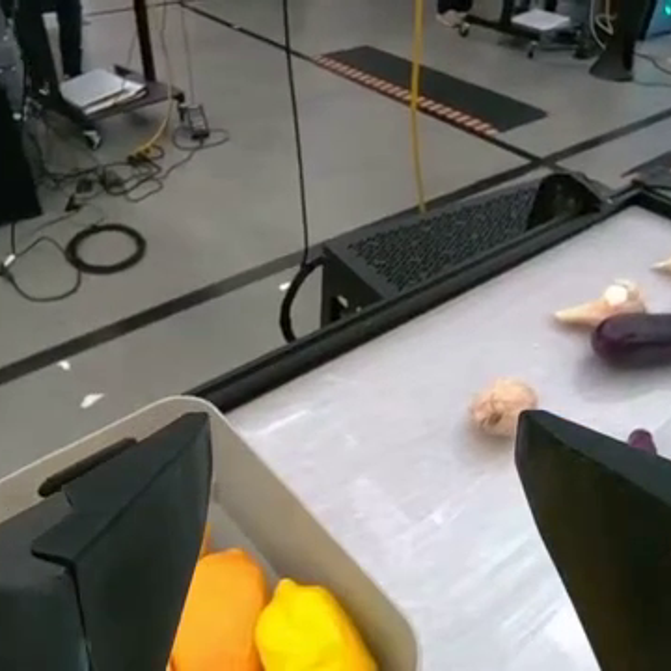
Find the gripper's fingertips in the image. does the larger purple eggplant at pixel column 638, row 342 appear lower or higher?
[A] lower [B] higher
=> B
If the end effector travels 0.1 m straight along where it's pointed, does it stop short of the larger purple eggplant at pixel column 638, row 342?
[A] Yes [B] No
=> A
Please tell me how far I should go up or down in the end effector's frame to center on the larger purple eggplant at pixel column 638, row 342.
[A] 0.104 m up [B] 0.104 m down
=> B
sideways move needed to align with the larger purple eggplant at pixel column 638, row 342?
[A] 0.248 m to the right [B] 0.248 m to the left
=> A
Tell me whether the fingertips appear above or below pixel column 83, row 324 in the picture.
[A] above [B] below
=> B
